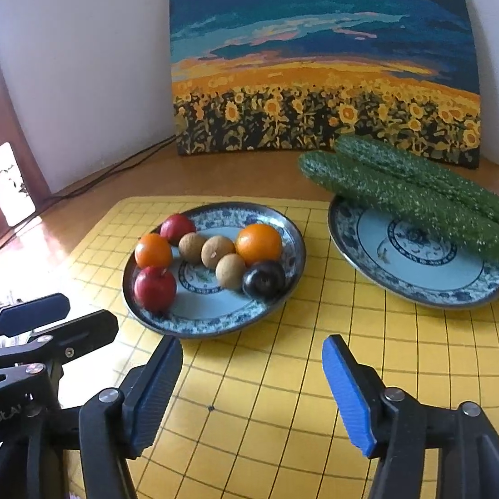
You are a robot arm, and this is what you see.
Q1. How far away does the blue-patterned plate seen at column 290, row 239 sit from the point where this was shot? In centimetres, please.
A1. Close to 22.6 centimetres.

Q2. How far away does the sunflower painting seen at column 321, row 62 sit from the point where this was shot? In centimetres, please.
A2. Close to 31.2 centimetres.

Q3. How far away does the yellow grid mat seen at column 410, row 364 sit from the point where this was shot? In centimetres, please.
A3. Close to 14.8 centimetres.

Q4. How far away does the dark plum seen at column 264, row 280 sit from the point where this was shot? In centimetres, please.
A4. Close to 17.6 centimetres.

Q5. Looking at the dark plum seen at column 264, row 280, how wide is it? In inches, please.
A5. Probably around 1.1 inches.

